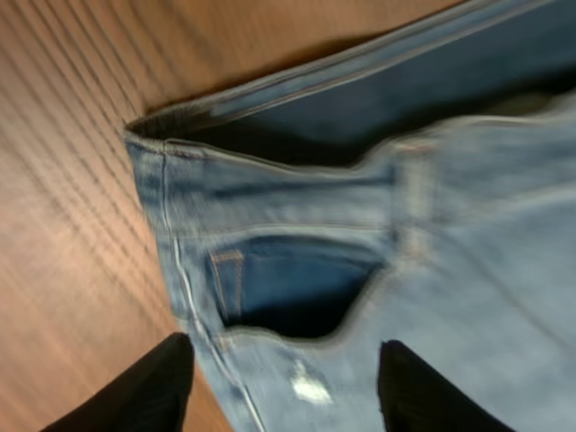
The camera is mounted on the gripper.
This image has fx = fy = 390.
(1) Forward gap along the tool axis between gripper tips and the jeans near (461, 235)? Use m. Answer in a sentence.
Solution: In the pointing direction, the distance still to close between the jaws and the jeans near (461, 235) is 0.092 metres.
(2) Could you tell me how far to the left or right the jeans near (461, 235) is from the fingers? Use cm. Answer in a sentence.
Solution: The lateral offset of the jeans near (461, 235) from the gripper fingertips is 8.3 centimetres right.
